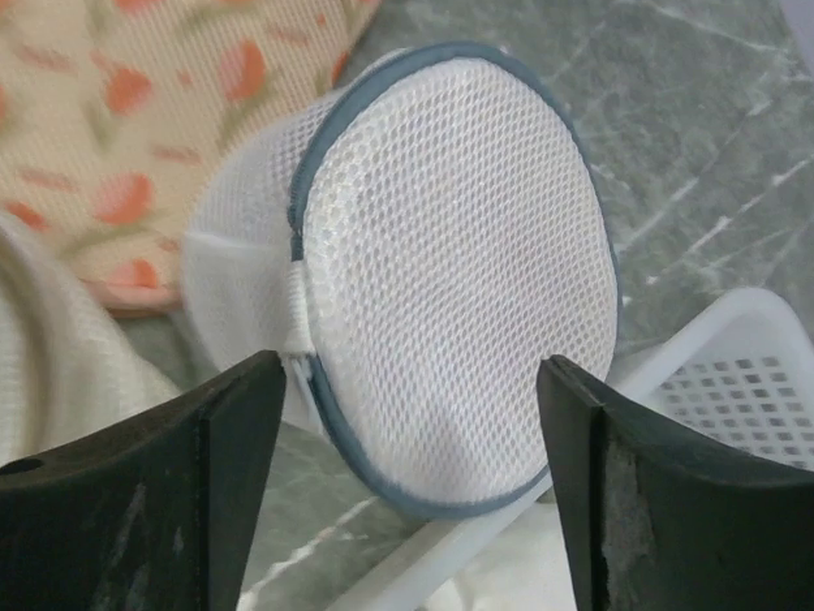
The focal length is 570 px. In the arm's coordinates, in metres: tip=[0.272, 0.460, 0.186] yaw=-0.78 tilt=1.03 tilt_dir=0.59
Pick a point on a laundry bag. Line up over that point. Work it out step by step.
Laundry bag: at (67, 97)
Where the gripper would land: (385, 366)
Offset right in the picture ≈ -0.122 m
Offset up in the picture ≈ 0.119 m
Picture right, in the arm's axes = (cos(yaw), sin(yaw)) = (cos(-0.78), sin(-0.78)) = (0.711, -0.703)
Picture up, in the arm's axes = (-sin(yaw), cos(yaw)) = (0.703, 0.711)
Move = offset right × picture right + offset up × picture up = -0.122 × (0.711, -0.703) + 0.119 × (0.703, 0.711) = (-0.003, 0.170) m
Goal = tip + move = (0.272, 0.460) + (-0.003, 0.170) = (0.269, 0.630) m
Length of the move = √((-0.003)² + 0.170²) = 0.170 m
Lined up before moving (within 0.02 m)? 0.170 ≥ 0.02, so no
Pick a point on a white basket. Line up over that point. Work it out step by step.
White basket: at (737, 379)
Where the gripper would land: (385, 366)
Offset right in the picture ≈ 0.229 m
Offset up in the picture ≈ -0.007 m
Picture right, in the arm's axes = (cos(yaw), sin(yaw)) = (cos(-0.78), sin(-0.78)) = (0.711, -0.703)
Picture up, in the arm's axes = (-sin(yaw), cos(yaw)) = (0.703, 0.711)
Move = offset right × picture right + offset up × picture up = 0.229 × (0.711, -0.703) + (-0.007) × (0.703, 0.711) = (0.158, -0.166) m
Goal = tip + move = (0.272, 0.460) + (0.158, -0.166) = (0.430, 0.294) m
Length of the move = √(0.158² + (-0.166)²) = 0.229 m
Lined up before moving (within 0.02 m)? 0.229 ≥ 0.02, so no
